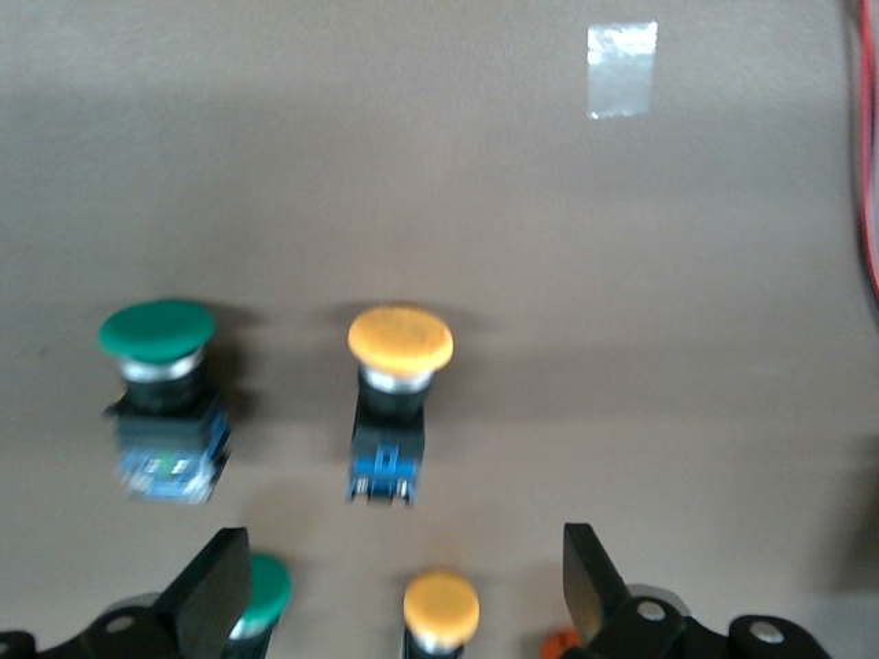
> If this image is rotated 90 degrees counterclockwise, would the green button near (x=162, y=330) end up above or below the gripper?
below
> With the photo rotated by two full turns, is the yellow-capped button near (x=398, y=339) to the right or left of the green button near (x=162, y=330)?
right
